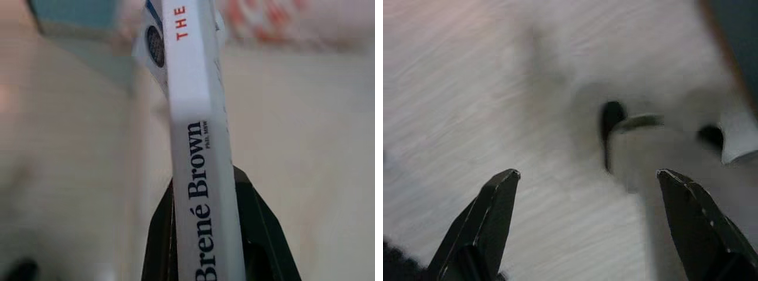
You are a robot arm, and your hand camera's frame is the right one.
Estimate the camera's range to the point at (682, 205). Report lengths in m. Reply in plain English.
From the viewpoint of this photo, the point at (682, 205) is 0.091 m away.

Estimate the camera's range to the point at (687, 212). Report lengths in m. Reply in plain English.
From the viewpoint of this photo, the point at (687, 212) is 0.087 m away.

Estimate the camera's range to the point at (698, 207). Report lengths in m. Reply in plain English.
From the viewpoint of this photo, the point at (698, 207) is 0.080 m away.

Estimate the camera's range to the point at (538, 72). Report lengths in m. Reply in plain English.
From the viewpoint of this photo, the point at (538, 72) is 0.598 m away.

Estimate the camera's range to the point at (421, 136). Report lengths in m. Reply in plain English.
From the viewpoint of this photo, the point at (421, 136) is 0.649 m away.

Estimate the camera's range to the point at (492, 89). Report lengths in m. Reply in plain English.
From the viewpoint of this photo, the point at (492, 89) is 0.612 m away.

